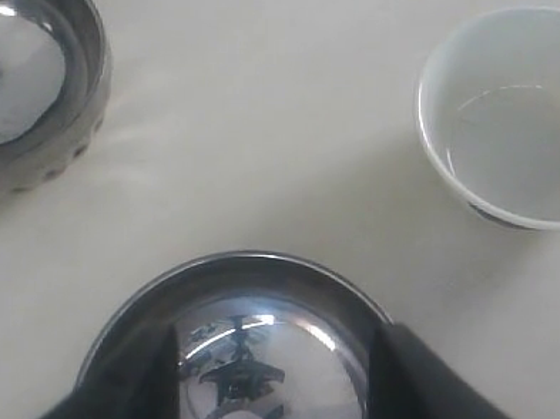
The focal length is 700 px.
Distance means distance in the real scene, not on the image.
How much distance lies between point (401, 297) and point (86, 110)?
185 mm

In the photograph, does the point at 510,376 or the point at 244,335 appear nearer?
the point at 244,335

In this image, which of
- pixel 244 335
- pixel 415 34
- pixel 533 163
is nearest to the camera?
pixel 244 335

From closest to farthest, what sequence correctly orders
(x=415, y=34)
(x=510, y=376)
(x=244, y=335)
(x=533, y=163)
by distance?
(x=244, y=335), (x=510, y=376), (x=533, y=163), (x=415, y=34)

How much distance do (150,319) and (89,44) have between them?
0.16 m

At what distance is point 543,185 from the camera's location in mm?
382

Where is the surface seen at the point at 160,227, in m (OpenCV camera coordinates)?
(-0.066, 0.010, 0.385)

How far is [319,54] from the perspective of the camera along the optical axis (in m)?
0.43

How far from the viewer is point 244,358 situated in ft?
0.87

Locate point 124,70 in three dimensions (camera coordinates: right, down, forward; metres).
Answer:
(-0.095, -0.085, 0.431)

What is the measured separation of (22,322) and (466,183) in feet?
0.81

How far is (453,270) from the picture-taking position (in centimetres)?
36.8

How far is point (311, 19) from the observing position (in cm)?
44.2

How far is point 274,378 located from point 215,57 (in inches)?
9.21

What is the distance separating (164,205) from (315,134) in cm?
9.6

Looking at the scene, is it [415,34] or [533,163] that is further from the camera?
[415,34]

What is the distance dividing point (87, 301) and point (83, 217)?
4.9 cm

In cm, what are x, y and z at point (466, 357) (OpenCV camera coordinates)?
(9.3, 7.3, 34.8)

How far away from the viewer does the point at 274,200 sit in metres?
0.39

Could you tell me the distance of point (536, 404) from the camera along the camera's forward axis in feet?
1.11

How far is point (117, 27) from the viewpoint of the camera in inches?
17.53

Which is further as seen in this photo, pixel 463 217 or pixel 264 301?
pixel 463 217

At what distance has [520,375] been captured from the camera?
34.3 centimetres
